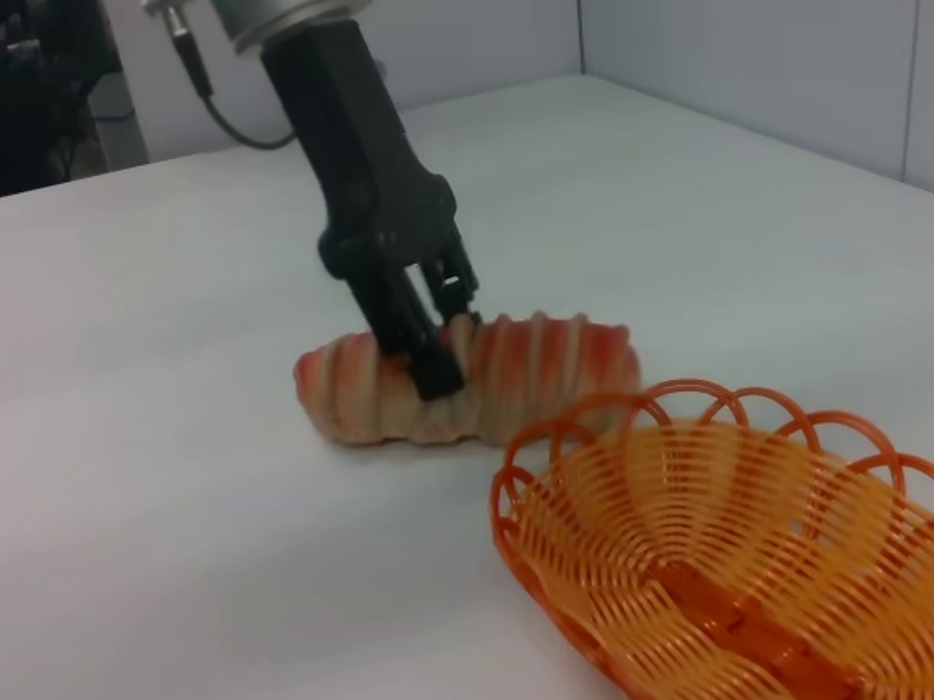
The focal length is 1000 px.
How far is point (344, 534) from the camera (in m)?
0.38
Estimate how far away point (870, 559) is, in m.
0.31
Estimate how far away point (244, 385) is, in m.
0.49
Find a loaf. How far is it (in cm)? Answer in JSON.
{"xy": [533, 359], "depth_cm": 40.2}
